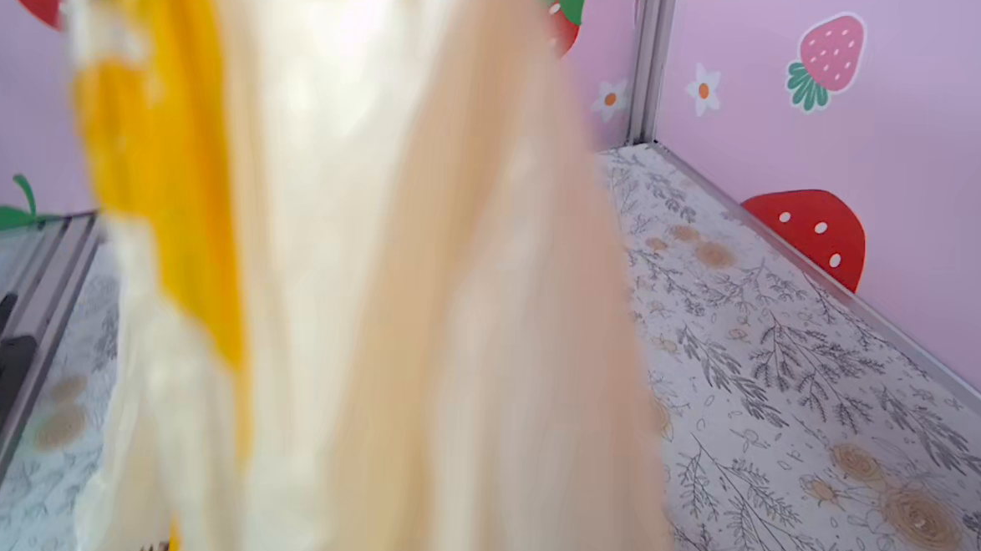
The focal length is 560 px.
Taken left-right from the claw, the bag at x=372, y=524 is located 0.2 in left.
